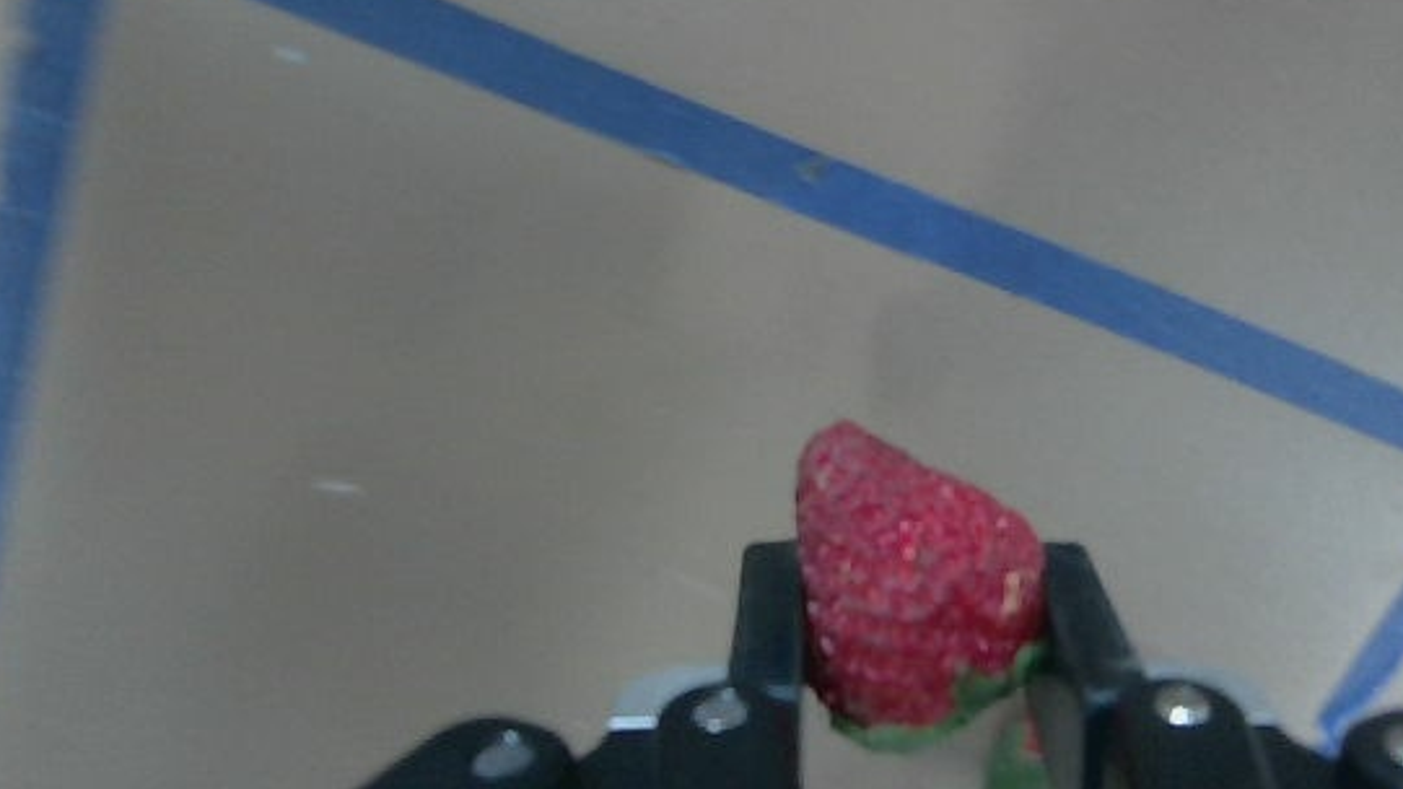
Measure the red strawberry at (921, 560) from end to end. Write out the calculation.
Real size ≈ 3.1 cm
Edges: (914, 460), (933, 732)
Size in pixels = √((933 - 914)² + (732 - 460)²) = 273 px
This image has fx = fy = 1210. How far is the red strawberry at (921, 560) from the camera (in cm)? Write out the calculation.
Depth = focal length · real size / size in pixels = 1210 · 3.1 / 273 = 13.7 cm
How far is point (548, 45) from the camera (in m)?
0.165
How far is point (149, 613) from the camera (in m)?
0.190
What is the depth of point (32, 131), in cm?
16.1
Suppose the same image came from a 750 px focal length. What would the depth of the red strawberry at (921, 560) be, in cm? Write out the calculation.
Depth = focal length · real size / size in pixels = 750 · 3.1 / 273 = 8.5 cm
